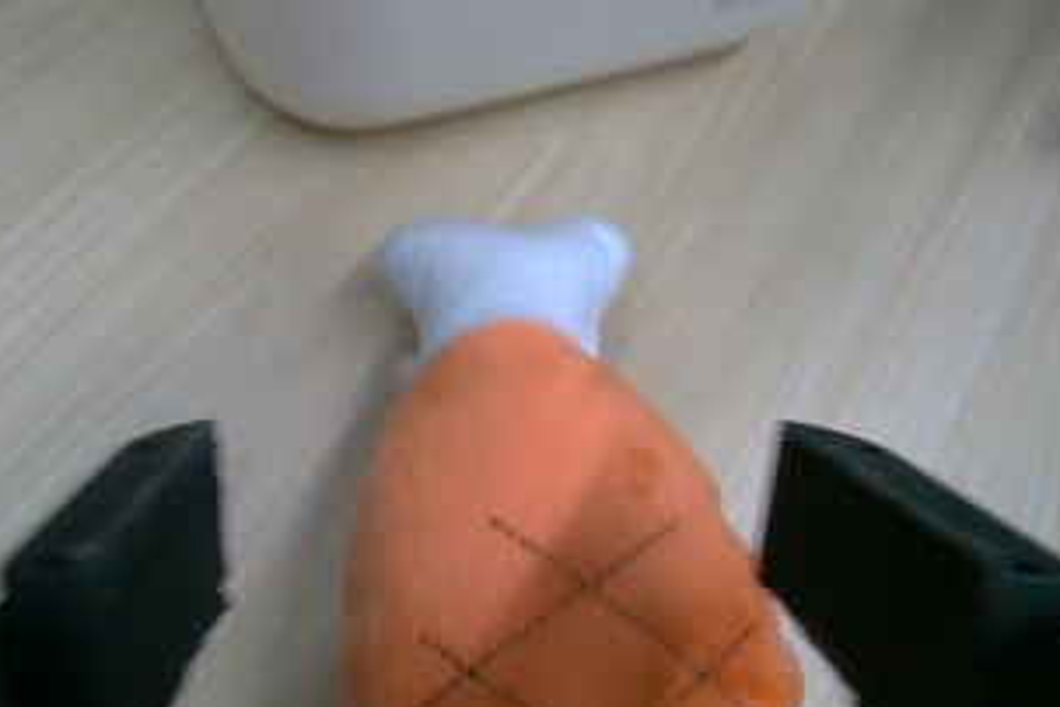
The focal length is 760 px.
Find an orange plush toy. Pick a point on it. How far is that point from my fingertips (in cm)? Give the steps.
Where the fingertips would meet: at (491, 470), depth ≈ 11.4 cm
Orange plush toy: at (571, 673), depth ≈ 11.3 cm
Forward = object depth − fingertip depth = 11.3 − 11.4 = -0.1 cm
Right of the fingertips ≈ 1.2 cm
Down from the fingertips ≈ 3.0 cm
Straight-line distance = √(forward² + right² + down²) = √((-0.1)² + 1.2² + 3.0²) = 3.2 cm
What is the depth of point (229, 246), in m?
0.183
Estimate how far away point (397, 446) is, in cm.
13.6
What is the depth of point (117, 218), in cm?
18.2
